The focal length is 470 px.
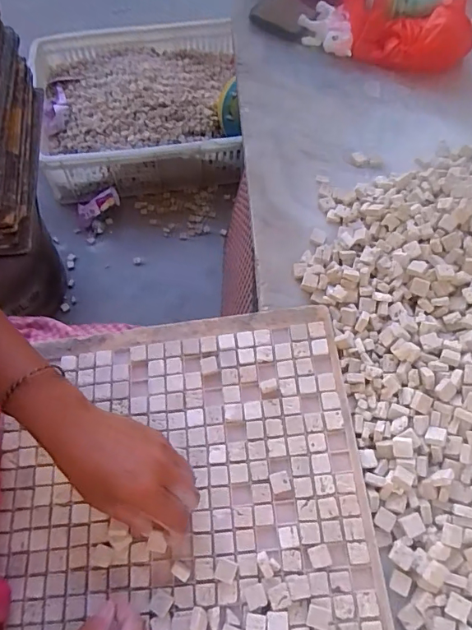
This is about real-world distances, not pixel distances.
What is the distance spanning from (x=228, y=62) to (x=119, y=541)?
1174 millimetres

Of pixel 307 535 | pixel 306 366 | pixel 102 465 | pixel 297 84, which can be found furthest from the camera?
pixel 297 84

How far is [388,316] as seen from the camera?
18.30 inches

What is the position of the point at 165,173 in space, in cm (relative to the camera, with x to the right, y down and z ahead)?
(-16.2, -32.8, 109.5)

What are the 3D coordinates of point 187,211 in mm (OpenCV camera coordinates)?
(-119, -250, 1149)

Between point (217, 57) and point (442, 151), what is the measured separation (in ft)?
2.674

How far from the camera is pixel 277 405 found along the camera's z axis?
1.431ft

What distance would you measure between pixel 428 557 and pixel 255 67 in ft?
1.989

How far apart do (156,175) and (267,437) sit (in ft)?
2.718

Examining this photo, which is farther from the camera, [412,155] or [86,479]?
[412,155]

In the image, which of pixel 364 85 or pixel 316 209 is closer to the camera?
pixel 316 209

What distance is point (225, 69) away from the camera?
1.214m

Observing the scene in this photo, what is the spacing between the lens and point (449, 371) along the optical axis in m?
0.421

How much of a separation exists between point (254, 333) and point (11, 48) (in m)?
0.543

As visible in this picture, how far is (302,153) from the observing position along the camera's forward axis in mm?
582

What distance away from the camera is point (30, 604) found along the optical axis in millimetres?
379

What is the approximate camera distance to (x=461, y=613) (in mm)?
350

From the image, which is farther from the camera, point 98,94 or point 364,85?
point 98,94

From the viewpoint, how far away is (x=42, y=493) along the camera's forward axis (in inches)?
16.38

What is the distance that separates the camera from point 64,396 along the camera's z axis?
1.176ft

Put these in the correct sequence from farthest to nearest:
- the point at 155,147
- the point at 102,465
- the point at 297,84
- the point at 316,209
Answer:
the point at 155,147
the point at 297,84
the point at 316,209
the point at 102,465

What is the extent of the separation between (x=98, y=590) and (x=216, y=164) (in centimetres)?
92.0

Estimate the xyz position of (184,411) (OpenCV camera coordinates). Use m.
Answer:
(-0.048, 0.090, 0.439)
